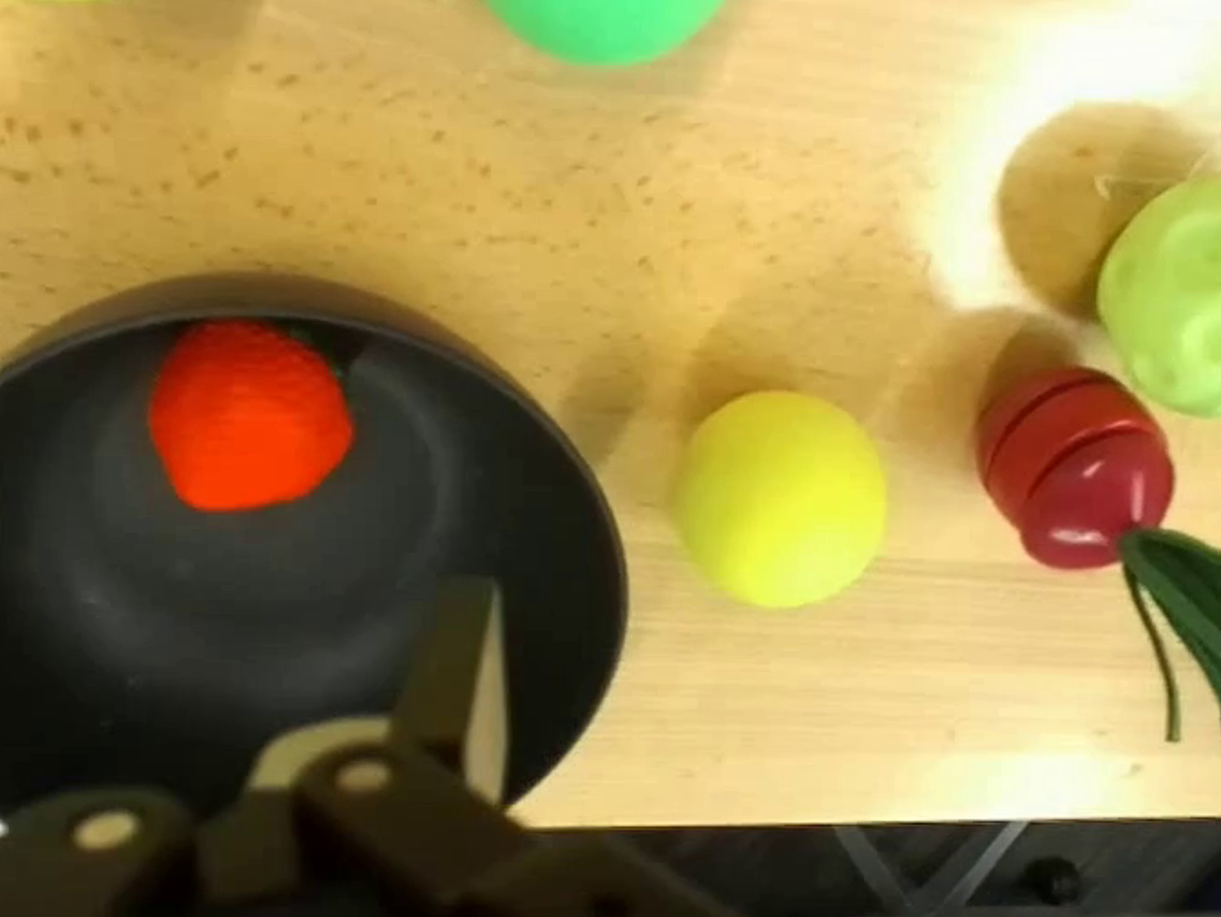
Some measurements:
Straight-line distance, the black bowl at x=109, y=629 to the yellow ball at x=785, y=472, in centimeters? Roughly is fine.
Looks like 19 centimeters.
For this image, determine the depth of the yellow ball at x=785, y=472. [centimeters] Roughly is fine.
Close to 34 centimeters.
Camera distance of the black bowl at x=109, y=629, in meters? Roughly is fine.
0.36 meters, roughly.
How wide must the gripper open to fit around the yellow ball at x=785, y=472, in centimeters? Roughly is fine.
Around 6 centimeters across.
